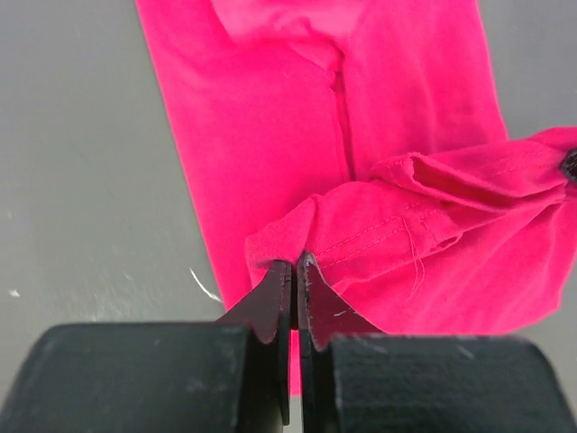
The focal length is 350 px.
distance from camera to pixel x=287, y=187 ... 9 inches
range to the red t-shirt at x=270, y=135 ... 9 inches
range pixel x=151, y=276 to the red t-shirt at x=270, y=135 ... 5 inches
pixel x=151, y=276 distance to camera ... 9 inches
